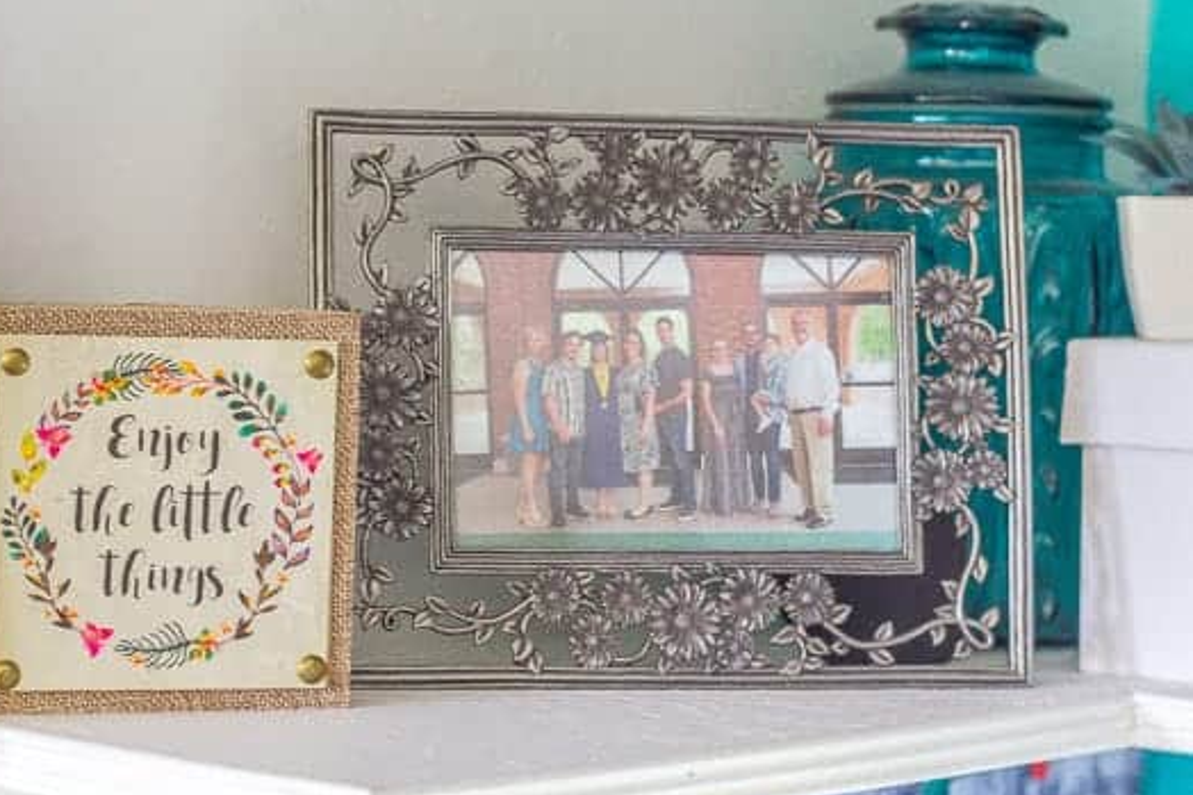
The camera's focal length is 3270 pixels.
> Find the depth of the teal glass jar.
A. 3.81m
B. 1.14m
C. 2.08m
B
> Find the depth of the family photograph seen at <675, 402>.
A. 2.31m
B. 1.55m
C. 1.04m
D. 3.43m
C
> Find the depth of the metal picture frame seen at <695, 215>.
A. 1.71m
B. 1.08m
B
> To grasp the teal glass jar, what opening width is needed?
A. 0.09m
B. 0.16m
A
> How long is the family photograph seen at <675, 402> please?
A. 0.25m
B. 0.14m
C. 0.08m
B
